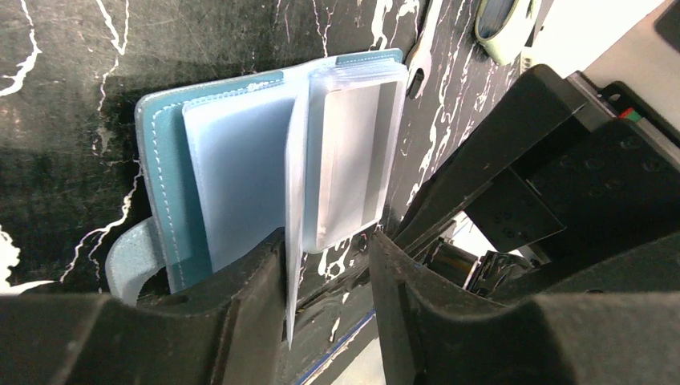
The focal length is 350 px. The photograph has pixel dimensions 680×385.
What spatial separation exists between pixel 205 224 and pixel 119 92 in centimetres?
5.0

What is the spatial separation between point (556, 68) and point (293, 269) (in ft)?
2.108

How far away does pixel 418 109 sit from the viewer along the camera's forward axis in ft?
0.905

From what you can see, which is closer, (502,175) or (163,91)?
(163,91)

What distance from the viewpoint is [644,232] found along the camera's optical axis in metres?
0.126

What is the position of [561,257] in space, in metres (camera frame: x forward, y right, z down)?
(0.166, 0.110, 0.030)

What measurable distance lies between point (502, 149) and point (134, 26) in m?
0.133

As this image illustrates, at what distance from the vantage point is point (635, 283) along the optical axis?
122 mm

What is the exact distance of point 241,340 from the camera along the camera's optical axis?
0.069 meters

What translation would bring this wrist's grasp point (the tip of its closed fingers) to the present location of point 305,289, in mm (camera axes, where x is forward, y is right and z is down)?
(86, -16, 46)

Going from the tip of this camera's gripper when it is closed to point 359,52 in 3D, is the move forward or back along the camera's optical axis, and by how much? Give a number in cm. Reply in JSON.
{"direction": "forward", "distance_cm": 2.5}

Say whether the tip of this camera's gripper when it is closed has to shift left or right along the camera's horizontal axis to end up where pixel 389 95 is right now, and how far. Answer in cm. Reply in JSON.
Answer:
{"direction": "right", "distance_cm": 2.9}

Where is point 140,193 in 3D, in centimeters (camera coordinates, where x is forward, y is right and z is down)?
(11.2, -6.3, -0.1)

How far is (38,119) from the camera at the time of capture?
0.273 feet

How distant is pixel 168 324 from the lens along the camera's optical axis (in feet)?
0.143

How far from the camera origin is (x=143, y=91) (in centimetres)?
10.0

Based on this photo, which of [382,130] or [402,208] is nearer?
[382,130]

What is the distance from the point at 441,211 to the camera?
0.514ft

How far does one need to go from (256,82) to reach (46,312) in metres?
0.103

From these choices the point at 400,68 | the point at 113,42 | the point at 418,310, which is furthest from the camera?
the point at 400,68

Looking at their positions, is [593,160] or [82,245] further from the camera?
[593,160]

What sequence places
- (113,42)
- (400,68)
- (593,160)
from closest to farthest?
(113,42) → (593,160) → (400,68)

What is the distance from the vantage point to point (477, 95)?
40.5 centimetres

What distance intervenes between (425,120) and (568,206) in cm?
16.4

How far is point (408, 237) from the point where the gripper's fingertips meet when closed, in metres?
0.040

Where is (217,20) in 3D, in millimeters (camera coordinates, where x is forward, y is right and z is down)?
(111, -37, -56)

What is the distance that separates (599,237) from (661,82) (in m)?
0.065
